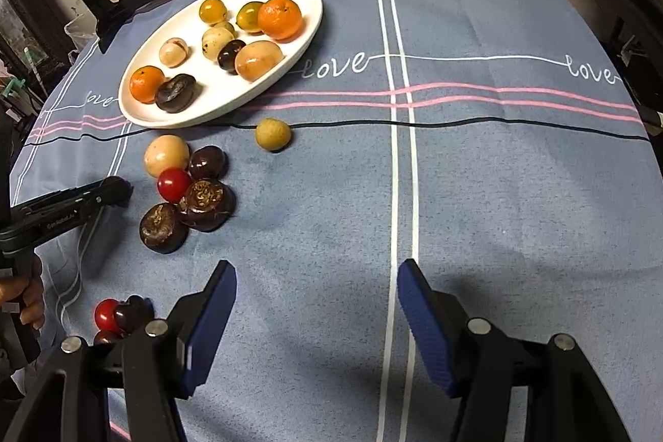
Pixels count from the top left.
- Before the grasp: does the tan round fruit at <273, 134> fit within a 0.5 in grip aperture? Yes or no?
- no
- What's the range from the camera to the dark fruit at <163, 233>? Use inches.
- Its depth is about 8.7 in.
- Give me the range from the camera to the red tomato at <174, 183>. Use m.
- Approximately 0.234 m.
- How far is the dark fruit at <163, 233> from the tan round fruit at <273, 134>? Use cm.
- approx 11.7 cm
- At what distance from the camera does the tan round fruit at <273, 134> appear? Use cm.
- Approximately 23.6 cm.
